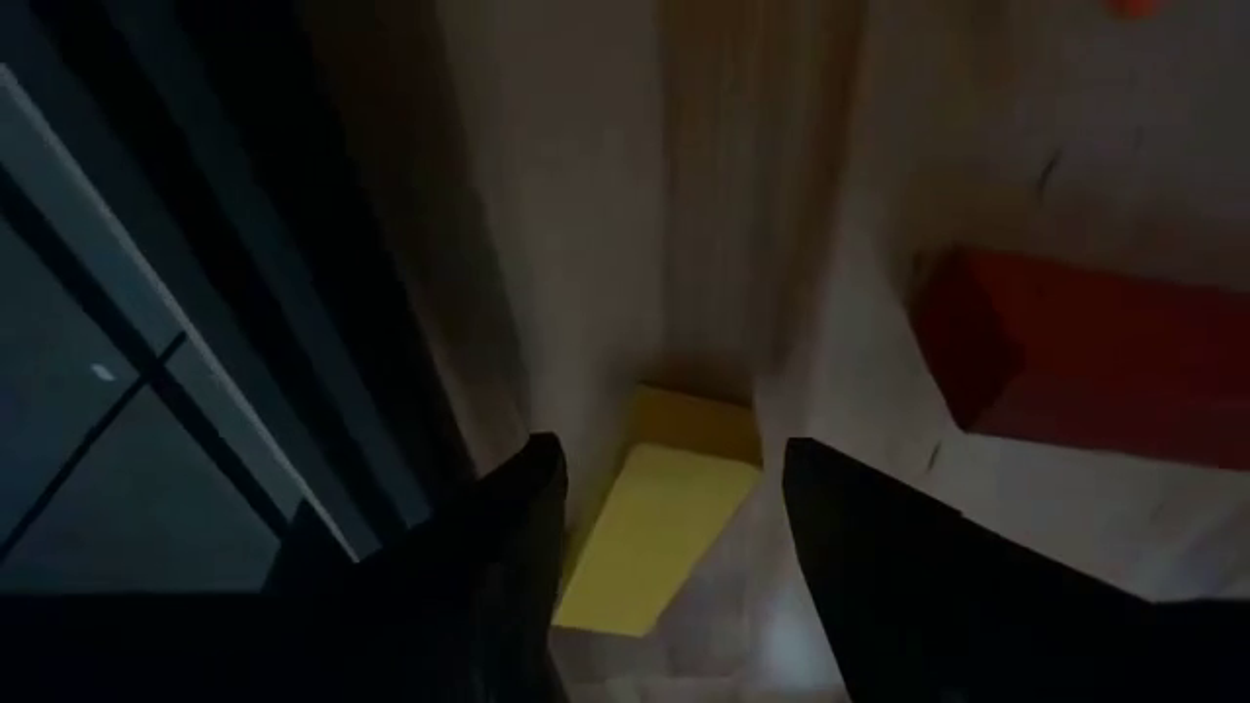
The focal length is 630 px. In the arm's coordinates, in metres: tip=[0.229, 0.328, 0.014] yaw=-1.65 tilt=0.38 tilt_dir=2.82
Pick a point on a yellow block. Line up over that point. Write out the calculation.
Yellow block: pixel (655, 512)
Going straight down, the gripper lands at: (687, 467)
Offset right in the picture: about -0.005 m
Offset up in the picture: about -0.010 m
Picture right, in the arm's axes = (cos(yaw), sin(yaw)) = (cos(-1.65), sin(-1.65)) = (-0.079, -0.997)
Picture up, in the arm's axes = (-sin(yaw), cos(yaw)) = (0.997, -0.079)
Move = offset right * picture right + offset up * picture up = -0.005 * (-0.079, -0.997) + (-0.010) * (0.997, -0.079) = (-0.010, 0.006) m
Goal = tip + move = (0.229, 0.328) + (-0.010, 0.006) = (0.219, 0.334) m
Distance to move = sqrt((-0.010)^2 + 0.006^2) = 0.012 m
Lined up to begin with (within 0.02 m)? 0.012 < 0.02, so yes
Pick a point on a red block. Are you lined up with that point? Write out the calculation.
Red block: pixel (1084, 362)
Going straight down, the gripper lands at: (687, 467)
Offset right in the picture: about 0.048 m
Offset up in the picture: about 0.035 m
Picture right, in the arm's axes = (cos(yaw), sin(yaw)) = (cos(-1.65), sin(-1.65)) = (-0.079, -0.997)
Picture up, in the arm's axes = (-sin(yaw), cos(yaw)) = (0.997, -0.079)
Move = offset right * picture right + offset up * picture up = 0.048 * (-0.079, -0.997) + 0.035 * (0.997, -0.079) = (0.031, -0.051) m
Goal = tip + move = (0.229, 0.328) + (0.031, -0.051) = (0.260, 0.277) m
Distance to move = sqrt(0.031^2 + (-0.051)^2) = 0.060 m
Lined up (within 0.02 m)? 0.060 >= 0.02, so no
